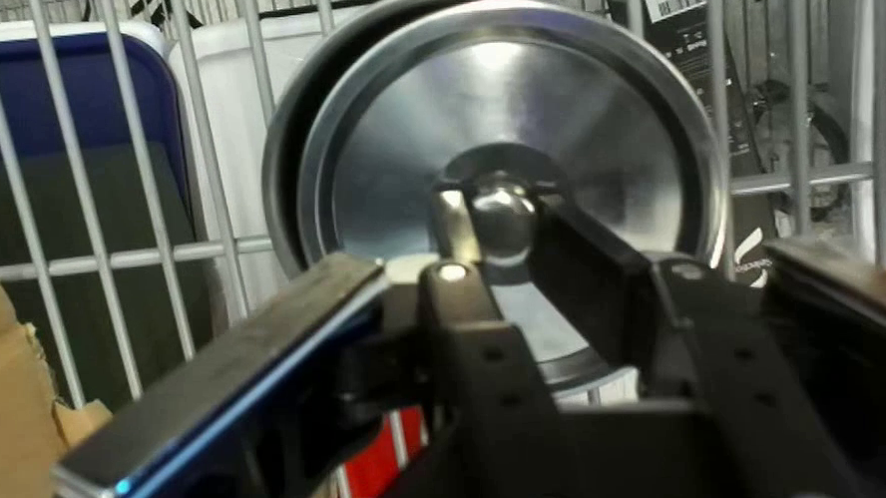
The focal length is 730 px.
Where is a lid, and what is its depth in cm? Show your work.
Position in the image: (506, 93)
Edge pixels: (310, 129), (710, 131)
Apparent size = √((710 - 310)² + (131 - 129)²) = 400 px
Physical size ≈ 9.6 cm
Distance = focal length · physical size / apparent size = 730 · 9.6 / 400 = 17.5 cm
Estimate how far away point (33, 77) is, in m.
0.641
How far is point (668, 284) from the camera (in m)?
0.120
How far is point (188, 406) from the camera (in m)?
0.091
